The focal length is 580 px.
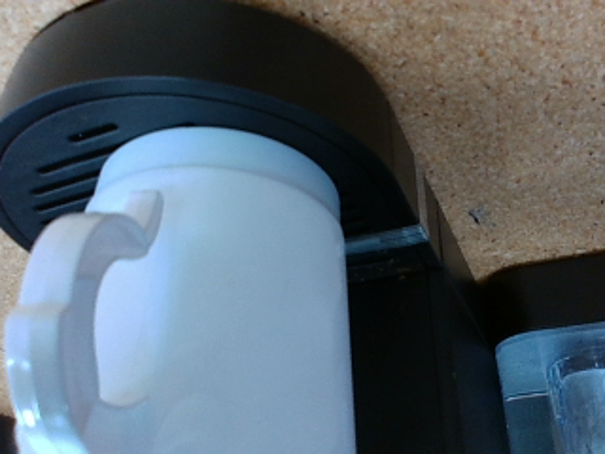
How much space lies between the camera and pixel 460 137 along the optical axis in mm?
178

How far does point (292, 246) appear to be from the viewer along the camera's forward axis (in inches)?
4.85

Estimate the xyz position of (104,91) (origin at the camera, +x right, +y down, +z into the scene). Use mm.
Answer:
(-44, -29, 124)

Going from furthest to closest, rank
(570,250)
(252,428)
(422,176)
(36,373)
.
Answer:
(570,250)
(422,176)
(252,428)
(36,373)

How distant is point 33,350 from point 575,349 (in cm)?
21.6

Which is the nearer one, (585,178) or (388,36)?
(388,36)

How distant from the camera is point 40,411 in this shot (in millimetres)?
72

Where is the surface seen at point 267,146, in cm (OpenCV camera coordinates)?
(-1.0, -1.8, 13.3)

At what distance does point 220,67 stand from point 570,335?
17.8 centimetres

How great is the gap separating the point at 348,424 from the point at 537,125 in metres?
0.106

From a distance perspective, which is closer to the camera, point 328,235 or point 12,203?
point 328,235

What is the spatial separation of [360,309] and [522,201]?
0.071 meters

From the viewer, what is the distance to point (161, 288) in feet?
0.357

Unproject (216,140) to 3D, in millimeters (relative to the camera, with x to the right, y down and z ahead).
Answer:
(-21, -19, 129)

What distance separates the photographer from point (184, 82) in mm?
121

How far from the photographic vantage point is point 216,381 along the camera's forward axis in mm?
103

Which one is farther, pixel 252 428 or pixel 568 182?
pixel 568 182

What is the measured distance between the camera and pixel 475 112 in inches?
6.66

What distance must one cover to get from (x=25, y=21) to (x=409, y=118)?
0.346ft

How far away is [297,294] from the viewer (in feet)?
0.392

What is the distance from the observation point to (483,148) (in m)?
0.183

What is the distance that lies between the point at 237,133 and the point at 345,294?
4.5 cm

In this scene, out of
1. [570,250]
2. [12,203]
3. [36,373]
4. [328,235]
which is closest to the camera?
[36,373]
